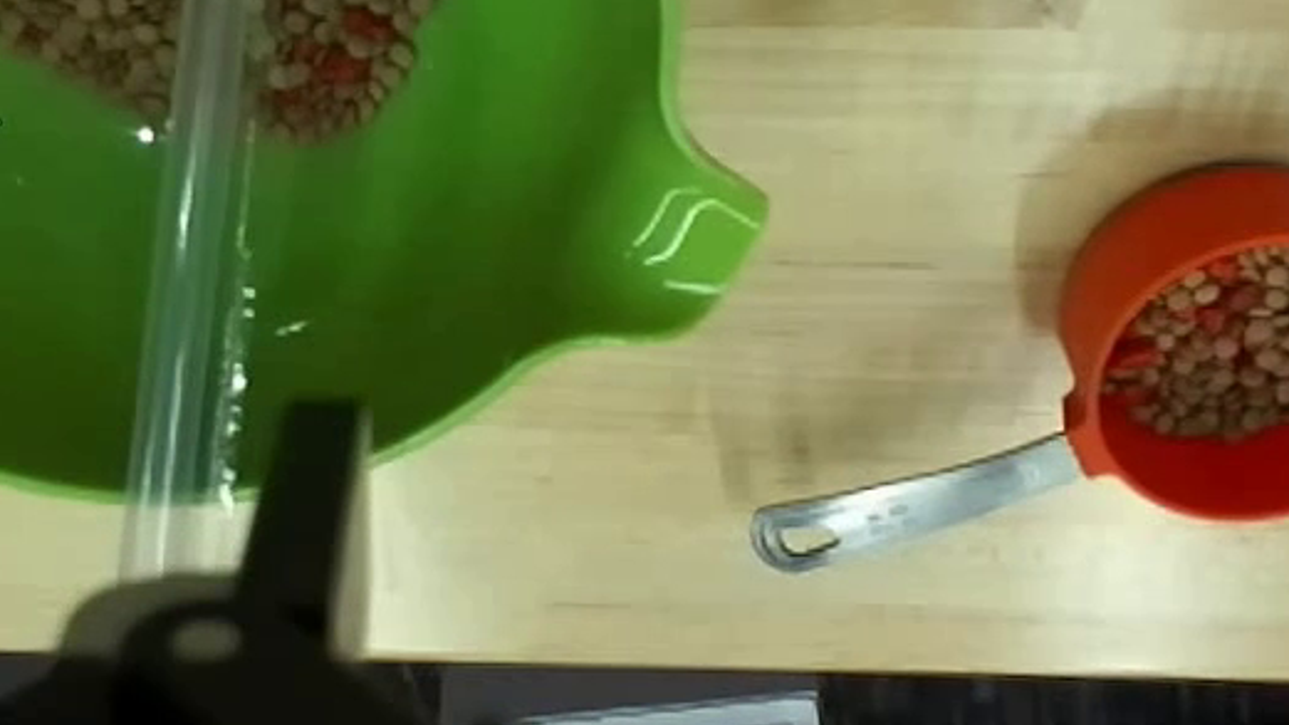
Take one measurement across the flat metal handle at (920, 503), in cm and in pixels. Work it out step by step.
Actual size ≈ 7.6 cm
Edge pixels: (752, 548), (1077, 462)
Size in the image = √((1077 - 752)² + (548 - 462)²) = 336 px
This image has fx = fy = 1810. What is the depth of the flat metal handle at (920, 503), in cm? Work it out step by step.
Depth = focal length · actual size / size in the image = 1810 · 7.6 / 336 = 40.9 cm
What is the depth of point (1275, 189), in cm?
37.9
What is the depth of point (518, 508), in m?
0.450
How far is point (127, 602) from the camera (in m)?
0.123
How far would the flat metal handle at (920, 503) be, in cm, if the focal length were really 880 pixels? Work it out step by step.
Depth = focal length · actual size / size in the image = 880 · 7.6 / 336 = 19.9 cm
